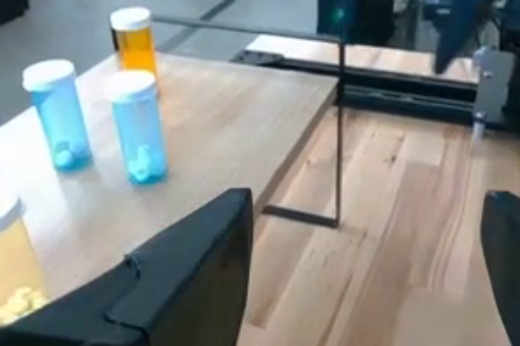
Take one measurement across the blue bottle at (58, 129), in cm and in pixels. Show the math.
Real span ≈ 6.5 cm
Edges: (46, 62), (67, 171)
Span in pixels = √((67 - 46)² + (171 - 62)²) = 111 px
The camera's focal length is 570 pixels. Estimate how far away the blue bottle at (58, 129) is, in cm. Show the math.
Depth = focal length × real span / span in pixels = 570 × 6.5 / 111 = 33.4 cm
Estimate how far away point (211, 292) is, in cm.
7.8
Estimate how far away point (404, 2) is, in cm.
264.6
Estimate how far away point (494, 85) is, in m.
0.67
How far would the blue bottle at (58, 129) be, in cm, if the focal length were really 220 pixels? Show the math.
Depth = focal length × real span / span in pixels = 220 × 6.5 / 111 = 12.9 cm
